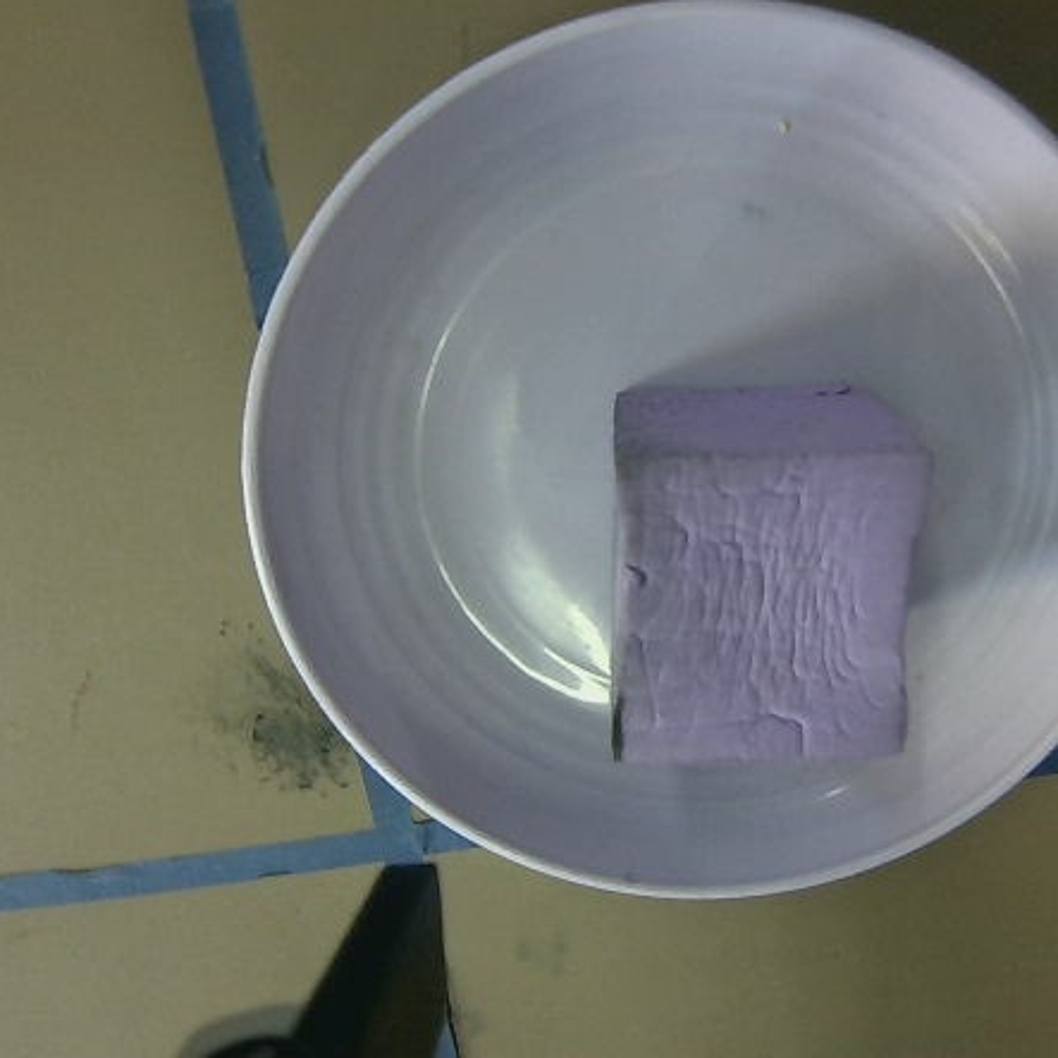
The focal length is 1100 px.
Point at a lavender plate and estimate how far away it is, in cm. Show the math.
Pixel: (390, 605)
Edges: (710, 1), (710, 896)
Apparent size = 896 - 1 = 895 px
Physical size ≈ 19.6 cm
Depth = focal length · physical size / apparent size = 1100 · 19.6 / 895 = 24.1 cm
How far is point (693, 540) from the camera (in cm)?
19.8
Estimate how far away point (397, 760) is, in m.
0.249
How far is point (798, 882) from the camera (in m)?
0.260
